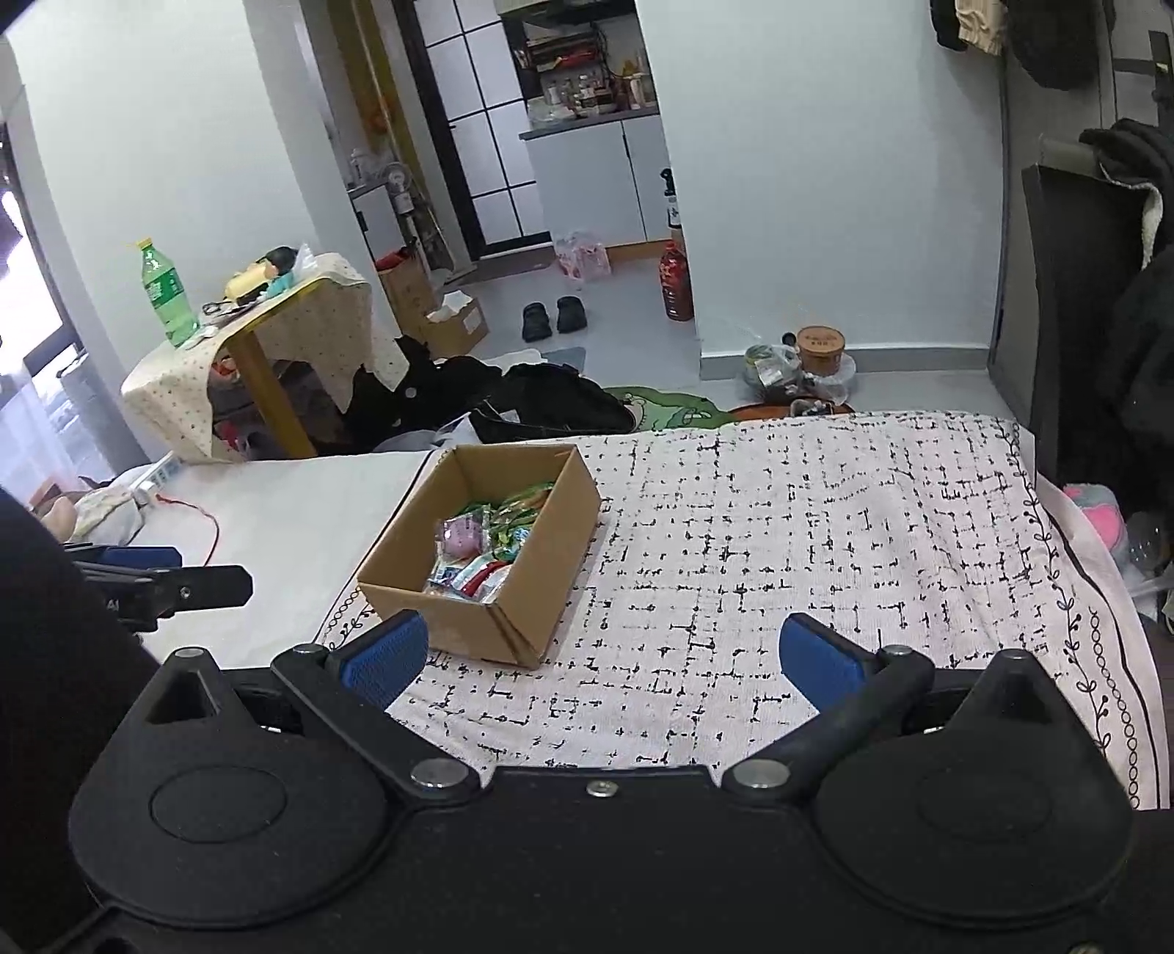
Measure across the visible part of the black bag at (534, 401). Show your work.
Physical size ≈ 35.6 cm
Endpoints: (476, 406), (611, 396)
Size in the image = √((611 − 476)² + (406 − 396)²) = 135 px
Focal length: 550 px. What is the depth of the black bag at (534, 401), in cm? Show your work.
Distance from the camera = focal length × physical size ÷ size in the image = 550 × 35.6 ÷ 135 = 145.0 cm
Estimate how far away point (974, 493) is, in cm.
45.8
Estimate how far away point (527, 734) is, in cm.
40.7
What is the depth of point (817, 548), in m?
0.480
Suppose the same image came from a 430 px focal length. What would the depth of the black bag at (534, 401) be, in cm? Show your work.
Distance from the camera = focal length × physical size ÷ size in the image = 430 × 35.6 ÷ 135 = 113.4 cm
